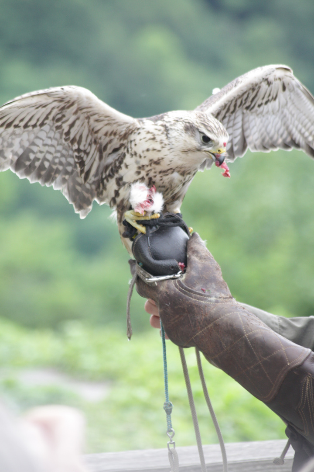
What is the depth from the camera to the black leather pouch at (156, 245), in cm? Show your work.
Edge pixels: (124, 234), (190, 234)
Actual size parallel to the image plane ≈ 10.1 cm
Size in pixels = 190 - 124 = 66 px
Focal length ≈ 4640 px
Distance = focal length · actual size / size in pixels = 4640 · 10.1 / 66 = 710.1 cm
